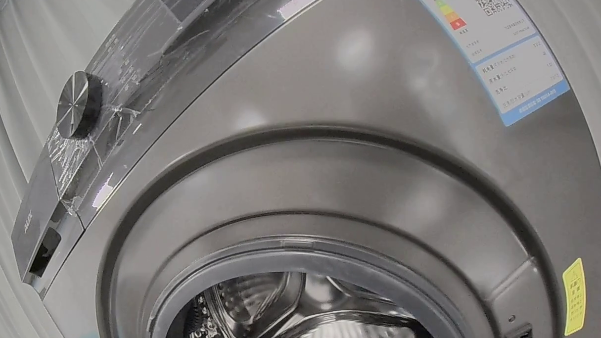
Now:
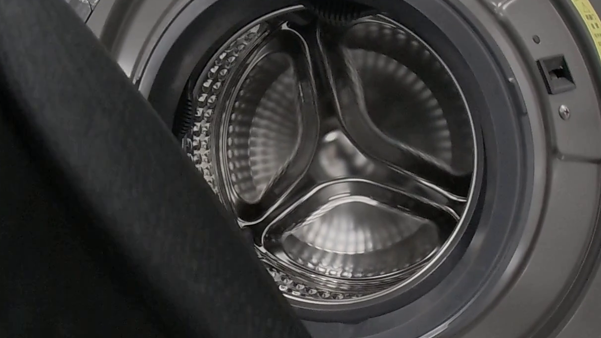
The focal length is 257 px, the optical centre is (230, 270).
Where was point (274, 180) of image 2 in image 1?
[264, 307]
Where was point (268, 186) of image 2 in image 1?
[258, 310]
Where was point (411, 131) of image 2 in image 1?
hidden
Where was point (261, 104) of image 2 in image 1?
hidden
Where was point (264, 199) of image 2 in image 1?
[257, 321]
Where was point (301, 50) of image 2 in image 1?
hidden
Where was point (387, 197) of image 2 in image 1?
[368, 318]
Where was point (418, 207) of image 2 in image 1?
[395, 322]
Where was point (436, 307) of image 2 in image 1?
out of view
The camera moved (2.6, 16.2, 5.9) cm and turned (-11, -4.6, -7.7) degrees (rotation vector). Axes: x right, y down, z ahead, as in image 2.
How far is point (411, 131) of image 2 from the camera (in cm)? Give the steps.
In image 1: hidden, so can't triangulate
Estimated depth ≈ 31.8 cm
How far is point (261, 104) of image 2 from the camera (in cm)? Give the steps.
In image 1: hidden, so can't triangulate
Estimated depth ≈ 43.5 cm
